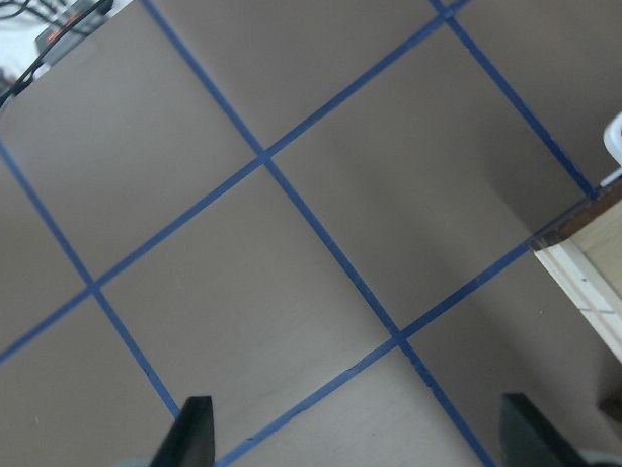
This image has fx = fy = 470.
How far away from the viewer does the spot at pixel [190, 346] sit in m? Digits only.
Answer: 0.510
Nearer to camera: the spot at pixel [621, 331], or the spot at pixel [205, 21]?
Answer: spot at pixel [621, 331]
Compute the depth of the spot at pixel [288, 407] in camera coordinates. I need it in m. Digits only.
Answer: 0.493
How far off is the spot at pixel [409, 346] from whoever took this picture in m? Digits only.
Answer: 0.480
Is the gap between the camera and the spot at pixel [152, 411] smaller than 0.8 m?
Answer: Yep
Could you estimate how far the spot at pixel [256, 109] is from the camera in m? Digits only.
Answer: 0.513
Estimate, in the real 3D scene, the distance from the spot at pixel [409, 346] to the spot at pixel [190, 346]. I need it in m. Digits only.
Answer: 0.234
